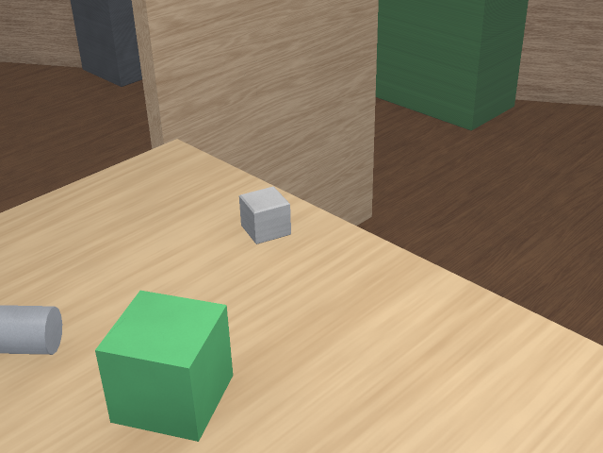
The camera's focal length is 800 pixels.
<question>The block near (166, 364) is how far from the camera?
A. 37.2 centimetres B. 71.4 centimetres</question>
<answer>A</answer>
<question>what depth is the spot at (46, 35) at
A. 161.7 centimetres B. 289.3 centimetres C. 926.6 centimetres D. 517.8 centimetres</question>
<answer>B</answer>
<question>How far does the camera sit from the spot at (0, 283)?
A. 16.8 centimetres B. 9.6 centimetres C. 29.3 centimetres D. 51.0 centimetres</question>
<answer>D</answer>
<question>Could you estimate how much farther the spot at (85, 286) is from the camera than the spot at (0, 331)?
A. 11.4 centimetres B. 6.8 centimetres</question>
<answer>B</answer>
